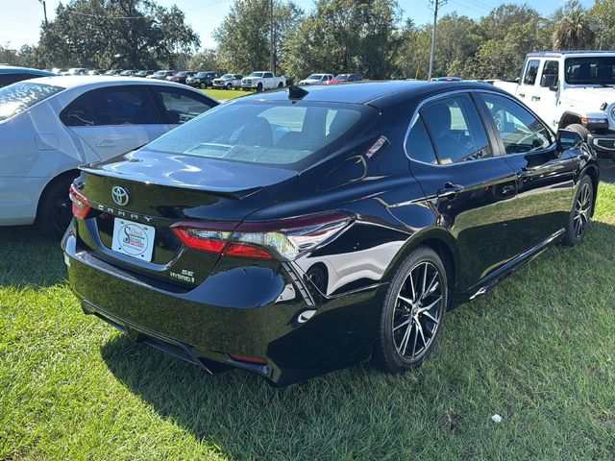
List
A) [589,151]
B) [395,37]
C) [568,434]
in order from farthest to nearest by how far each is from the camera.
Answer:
1. [395,37]
2. [589,151]
3. [568,434]

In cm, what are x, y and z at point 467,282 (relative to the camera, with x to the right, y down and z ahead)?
(102, 33, 323)

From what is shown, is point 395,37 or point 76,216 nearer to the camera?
point 76,216

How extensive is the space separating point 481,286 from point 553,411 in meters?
1.00

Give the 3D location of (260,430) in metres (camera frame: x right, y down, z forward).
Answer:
(-0.22, 0.95, 2.40)

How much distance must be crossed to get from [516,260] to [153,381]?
105 inches

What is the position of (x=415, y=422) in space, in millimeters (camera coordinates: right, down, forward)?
(521, 924, 2449)

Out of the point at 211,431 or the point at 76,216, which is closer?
the point at 211,431

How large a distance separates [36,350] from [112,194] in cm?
125

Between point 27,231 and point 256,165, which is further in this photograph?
point 27,231

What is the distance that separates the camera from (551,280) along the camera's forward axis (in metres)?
4.12

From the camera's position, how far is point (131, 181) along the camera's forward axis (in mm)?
2387

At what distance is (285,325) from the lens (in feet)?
7.05

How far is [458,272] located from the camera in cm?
312

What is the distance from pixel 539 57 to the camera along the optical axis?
9.46 m

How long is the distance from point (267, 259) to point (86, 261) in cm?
116

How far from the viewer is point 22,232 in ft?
17.1

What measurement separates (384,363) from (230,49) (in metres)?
64.5

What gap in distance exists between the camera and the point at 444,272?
9.80ft

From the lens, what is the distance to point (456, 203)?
2.99 m

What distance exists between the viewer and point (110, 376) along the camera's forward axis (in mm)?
2807

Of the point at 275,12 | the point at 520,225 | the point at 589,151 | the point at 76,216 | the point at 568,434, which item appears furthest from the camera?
the point at 275,12

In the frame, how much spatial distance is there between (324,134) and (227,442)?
62.5 inches
